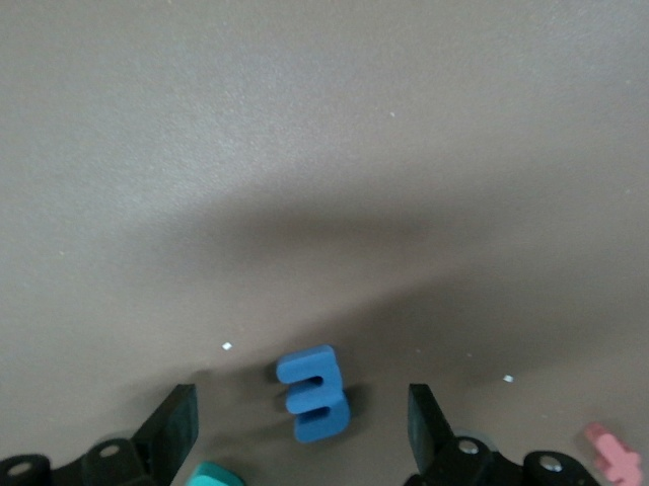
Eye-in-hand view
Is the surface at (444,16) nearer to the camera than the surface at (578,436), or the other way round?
the surface at (444,16)
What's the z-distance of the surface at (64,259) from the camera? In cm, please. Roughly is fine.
approximately 15 centimetres
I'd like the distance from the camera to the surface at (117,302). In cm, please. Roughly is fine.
approximately 15 centimetres
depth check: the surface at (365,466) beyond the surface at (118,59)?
yep
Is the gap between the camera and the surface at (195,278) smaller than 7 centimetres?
nope
